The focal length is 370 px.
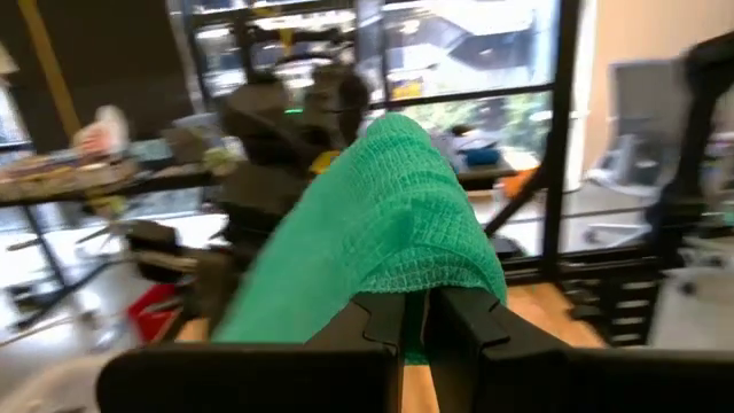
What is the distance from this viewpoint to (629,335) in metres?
0.75

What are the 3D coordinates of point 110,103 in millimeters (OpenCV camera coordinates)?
(-2157, -886, 3043)

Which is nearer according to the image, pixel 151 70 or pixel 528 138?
pixel 151 70

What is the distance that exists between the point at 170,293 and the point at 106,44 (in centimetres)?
213.9

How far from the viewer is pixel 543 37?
11.636 ft

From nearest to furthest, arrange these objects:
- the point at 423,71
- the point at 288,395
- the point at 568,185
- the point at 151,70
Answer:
the point at 288,395 → the point at 568,185 → the point at 151,70 → the point at 423,71

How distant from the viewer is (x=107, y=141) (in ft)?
9.58

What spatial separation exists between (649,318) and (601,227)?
2.10 metres

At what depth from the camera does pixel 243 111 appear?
290mm

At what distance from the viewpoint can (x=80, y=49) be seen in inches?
114.16

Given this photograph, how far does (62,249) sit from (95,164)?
5.305 ft

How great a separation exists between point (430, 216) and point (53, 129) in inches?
158.01

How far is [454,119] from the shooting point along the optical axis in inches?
147.83

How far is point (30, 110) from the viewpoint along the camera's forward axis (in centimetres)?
297.3

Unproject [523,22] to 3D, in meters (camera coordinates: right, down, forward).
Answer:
(1.454, -1.786, 3.486)

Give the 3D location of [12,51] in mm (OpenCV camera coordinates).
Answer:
(-2751, -1224, 2823)

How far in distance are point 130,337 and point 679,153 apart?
254.0cm

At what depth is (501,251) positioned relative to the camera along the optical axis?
0.81m

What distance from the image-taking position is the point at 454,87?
365.5 centimetres

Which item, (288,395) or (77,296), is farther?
(77,296)

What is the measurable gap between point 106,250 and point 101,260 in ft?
0.52

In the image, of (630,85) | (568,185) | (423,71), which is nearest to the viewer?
(568,185)

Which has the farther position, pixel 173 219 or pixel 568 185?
pixel 173 219
